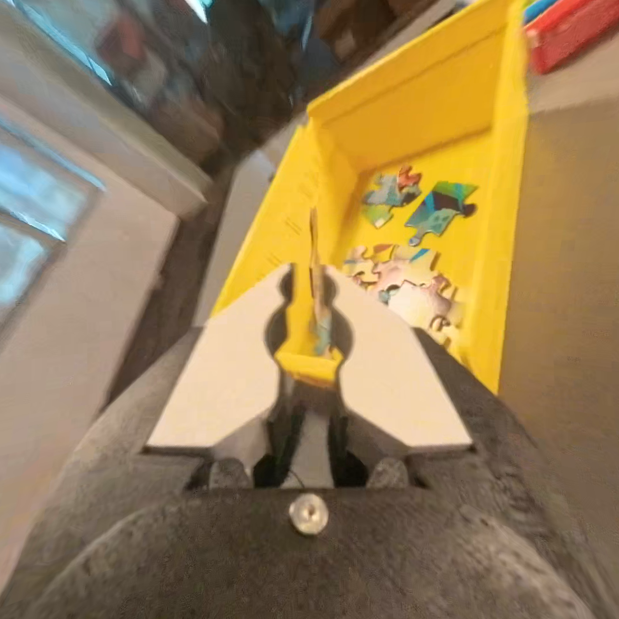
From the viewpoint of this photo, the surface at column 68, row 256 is 2.47 meters away.
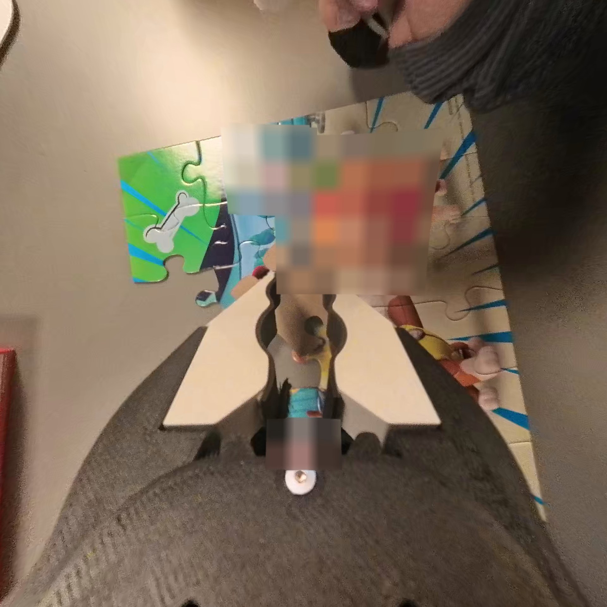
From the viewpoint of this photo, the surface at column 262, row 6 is 0.09 meters away.
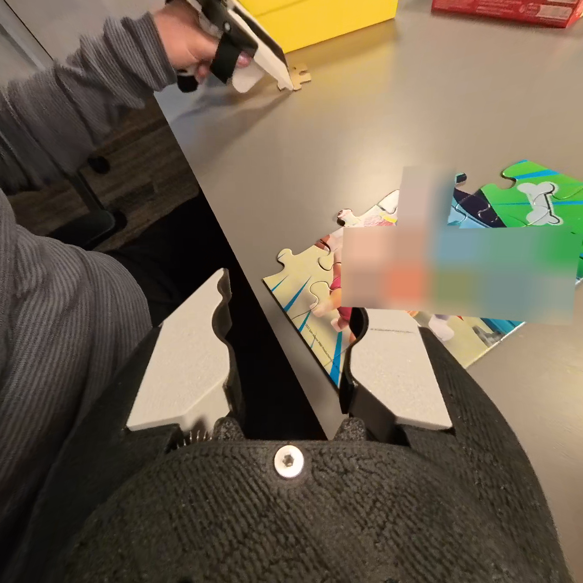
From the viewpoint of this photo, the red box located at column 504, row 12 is 0.30 meters away.
